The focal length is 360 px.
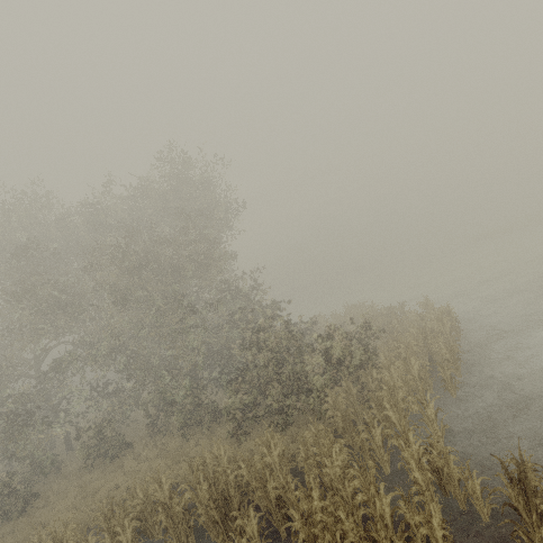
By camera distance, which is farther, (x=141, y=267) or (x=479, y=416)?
(x=141, y=267)

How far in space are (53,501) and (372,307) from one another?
23583mm

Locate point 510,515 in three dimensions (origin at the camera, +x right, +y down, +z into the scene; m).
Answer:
(5.11, 5.20, 8.32)

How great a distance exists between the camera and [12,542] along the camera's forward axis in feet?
47.5

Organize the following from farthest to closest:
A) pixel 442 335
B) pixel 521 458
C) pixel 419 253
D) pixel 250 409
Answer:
pixel 419 253 → pixel 442 335 → pixel 250 409 → pixel 521 458

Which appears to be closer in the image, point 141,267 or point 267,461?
point 267,461

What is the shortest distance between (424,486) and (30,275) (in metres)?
20.7

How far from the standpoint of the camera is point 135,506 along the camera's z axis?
11.9m

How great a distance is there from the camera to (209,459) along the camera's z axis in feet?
43.0

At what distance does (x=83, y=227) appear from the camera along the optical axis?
22.9 meters

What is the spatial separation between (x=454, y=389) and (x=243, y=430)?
9.47 m

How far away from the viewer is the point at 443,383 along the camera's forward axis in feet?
50.6

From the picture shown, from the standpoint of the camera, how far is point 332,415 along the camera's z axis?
13.7 meters

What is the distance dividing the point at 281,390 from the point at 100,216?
14.6m

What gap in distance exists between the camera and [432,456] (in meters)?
9.37

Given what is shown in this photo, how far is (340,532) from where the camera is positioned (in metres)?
7.52

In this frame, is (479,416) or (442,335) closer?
(479,416)

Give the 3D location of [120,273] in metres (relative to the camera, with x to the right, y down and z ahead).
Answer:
(-8.05, 0.07, 18.86)

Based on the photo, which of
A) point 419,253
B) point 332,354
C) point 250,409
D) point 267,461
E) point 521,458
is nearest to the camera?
point 521,458

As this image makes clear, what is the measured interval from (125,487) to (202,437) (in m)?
3.78

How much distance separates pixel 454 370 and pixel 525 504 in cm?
712

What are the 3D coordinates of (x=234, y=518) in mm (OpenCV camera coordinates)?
(-1052, 6721, 10308)
